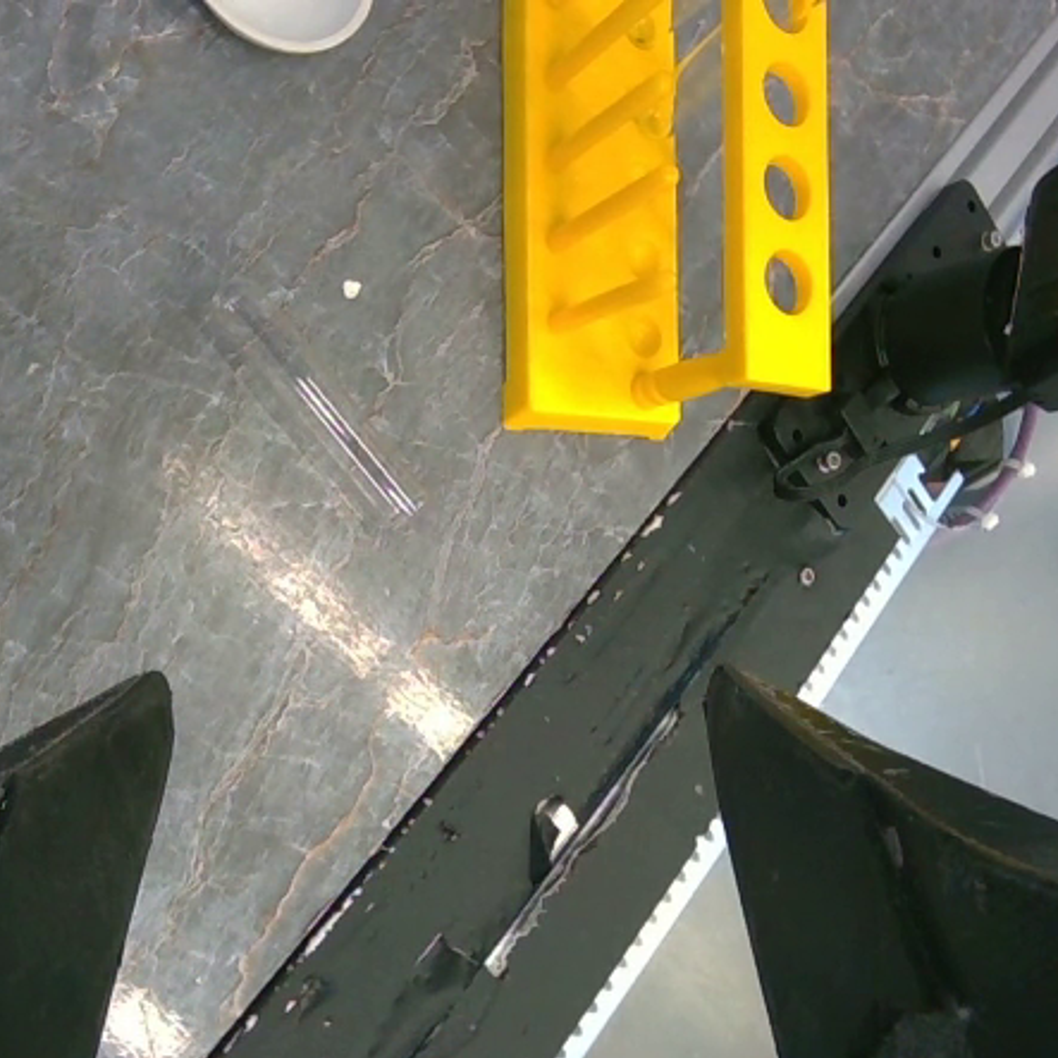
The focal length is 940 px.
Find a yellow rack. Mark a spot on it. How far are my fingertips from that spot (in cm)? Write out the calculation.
Where the fingertips would meet: pixel (437, 694), depth ≈ 14.9 cm
Yellow rack: pixel (591, 165), depth ≈ 36.6 cm
Ahead = object depth − fingertip depth = 36.6 − 14.9 = 21.7 cm
Right of the fingertips ≈ 5.8 cm
Down from the fingertips ≈ -18.0 cm
Straight-line distance = √(ahead² + right² + down²) = √(21.7² + 5.8² + (-18.0)²) = 28.8 cm
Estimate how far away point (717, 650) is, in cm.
40.9
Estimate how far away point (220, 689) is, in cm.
31.5
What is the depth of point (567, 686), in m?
0.376
